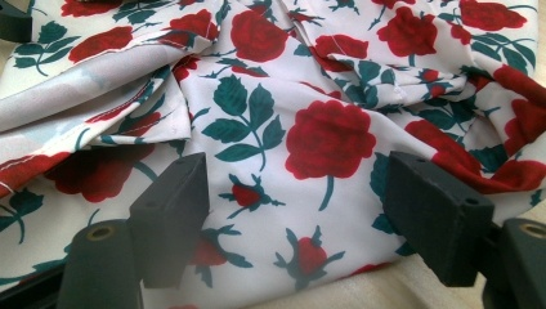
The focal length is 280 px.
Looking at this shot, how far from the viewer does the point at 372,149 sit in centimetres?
9.7

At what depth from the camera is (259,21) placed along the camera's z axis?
0.145m

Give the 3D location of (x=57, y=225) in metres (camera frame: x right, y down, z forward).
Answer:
(-0.068, 0.023, 0.088)

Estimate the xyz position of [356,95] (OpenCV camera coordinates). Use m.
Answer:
(0.034, -0.024, 0.114)

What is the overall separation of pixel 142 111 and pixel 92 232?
0.175 ft

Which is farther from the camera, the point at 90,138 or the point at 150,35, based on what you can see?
the point at 150,35

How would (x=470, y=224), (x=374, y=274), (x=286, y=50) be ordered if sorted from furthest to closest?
(x=286, y=50) → (x=374, y=274) → (x=470, y=224)

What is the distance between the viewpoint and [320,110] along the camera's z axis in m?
0.100

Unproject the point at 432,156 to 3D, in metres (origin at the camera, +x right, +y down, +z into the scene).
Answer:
(0.053, 0.001, 0.093)

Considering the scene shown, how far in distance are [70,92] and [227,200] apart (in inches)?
2.53

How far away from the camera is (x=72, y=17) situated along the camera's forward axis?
0.161 m

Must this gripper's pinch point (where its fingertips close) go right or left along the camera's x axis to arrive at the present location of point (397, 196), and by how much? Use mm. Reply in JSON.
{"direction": "right", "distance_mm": 30}

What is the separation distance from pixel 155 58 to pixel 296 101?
5.4cm

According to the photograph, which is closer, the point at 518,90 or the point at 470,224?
the point at 470,224

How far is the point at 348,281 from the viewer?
0.085 meters

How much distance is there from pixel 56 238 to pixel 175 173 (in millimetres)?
46

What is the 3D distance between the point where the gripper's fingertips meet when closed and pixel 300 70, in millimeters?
47

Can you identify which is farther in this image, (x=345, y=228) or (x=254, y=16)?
(x=254, y=16)

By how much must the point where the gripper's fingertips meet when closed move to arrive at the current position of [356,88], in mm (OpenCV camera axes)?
(26, -34, 4)

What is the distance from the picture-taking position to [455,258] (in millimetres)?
67

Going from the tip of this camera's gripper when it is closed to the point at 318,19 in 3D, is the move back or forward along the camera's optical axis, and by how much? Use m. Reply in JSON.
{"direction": "forward", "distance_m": 0.034}

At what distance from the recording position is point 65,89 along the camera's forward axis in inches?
3.65

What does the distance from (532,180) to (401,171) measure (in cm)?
4.0

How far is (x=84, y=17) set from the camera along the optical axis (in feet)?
0.529

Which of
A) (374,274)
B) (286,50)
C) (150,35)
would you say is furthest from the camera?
(286,50)

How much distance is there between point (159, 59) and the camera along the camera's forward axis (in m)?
0.103

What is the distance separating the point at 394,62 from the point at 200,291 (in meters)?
0.122
